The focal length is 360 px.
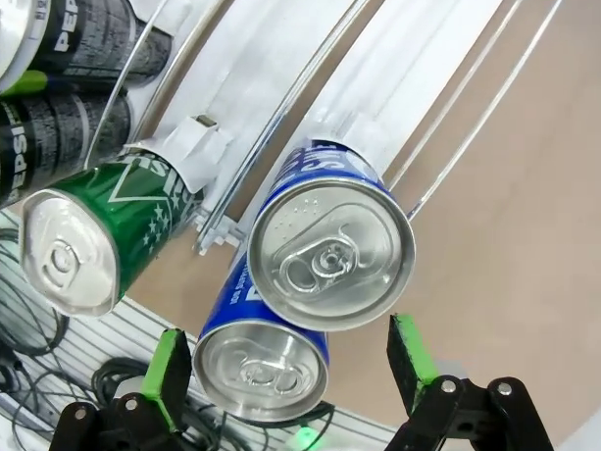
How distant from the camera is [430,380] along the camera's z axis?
9.6cm

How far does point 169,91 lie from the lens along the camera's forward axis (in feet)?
0.711

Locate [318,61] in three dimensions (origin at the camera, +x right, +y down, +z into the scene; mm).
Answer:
(11, -102, 206)

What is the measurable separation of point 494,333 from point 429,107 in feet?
0.688

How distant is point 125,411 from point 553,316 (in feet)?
1.162

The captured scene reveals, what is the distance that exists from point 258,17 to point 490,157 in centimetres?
18.6

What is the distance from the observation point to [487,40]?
0.202 metres

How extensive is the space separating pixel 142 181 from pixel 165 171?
23 millimetres

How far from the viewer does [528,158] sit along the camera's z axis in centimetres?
22.9

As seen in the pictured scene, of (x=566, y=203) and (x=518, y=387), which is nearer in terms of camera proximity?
(x=518, y=387)

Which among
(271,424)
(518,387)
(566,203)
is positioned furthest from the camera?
(271,424)

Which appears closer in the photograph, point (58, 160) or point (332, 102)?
point (58, 160)

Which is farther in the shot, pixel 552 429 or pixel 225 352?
pixel 552 429

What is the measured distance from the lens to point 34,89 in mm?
110

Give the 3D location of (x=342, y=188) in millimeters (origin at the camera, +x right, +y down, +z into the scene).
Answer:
(12, -11, 101)

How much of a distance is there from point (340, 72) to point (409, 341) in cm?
16.6

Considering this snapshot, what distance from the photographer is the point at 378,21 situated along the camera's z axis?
198 millimetres

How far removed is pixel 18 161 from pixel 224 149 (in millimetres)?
131

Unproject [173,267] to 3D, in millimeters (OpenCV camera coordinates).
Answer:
(-100, 32, 267)

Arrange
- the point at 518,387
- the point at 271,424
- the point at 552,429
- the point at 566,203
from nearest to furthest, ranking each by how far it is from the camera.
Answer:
the point at 518,387 < the point at 566,203 < the point at 552,429 < the point at 271,424

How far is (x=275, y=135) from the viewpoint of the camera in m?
0.226

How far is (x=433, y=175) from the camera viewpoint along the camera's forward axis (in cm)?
23.7

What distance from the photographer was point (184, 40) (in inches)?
7.98
